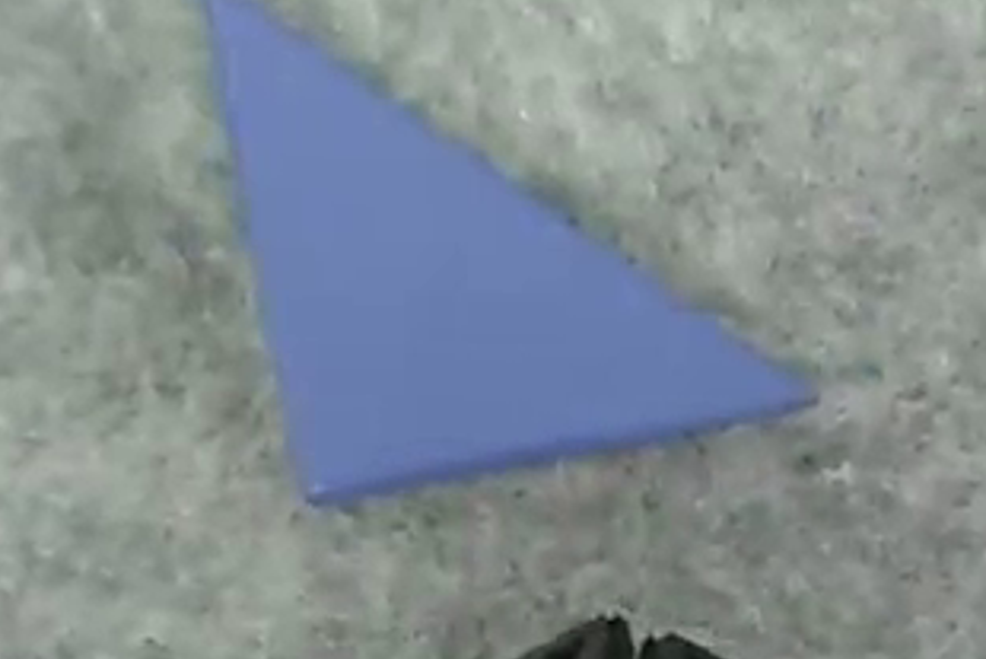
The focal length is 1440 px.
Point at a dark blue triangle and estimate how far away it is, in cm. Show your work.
Pixel: (440, 284)
Opposite edges: (302, 487), (511, 182)
Size in the image = √((511 - 302)² + (487 - 182)²) = 370 px
Physical size ≈ 3.3 cm
Distance from the camera = focal length × physical size / size in the image = 1440 × 3.3 / 370 = 12.8 cm
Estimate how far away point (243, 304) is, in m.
0.134
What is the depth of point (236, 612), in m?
0.132
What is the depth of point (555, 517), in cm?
13.8
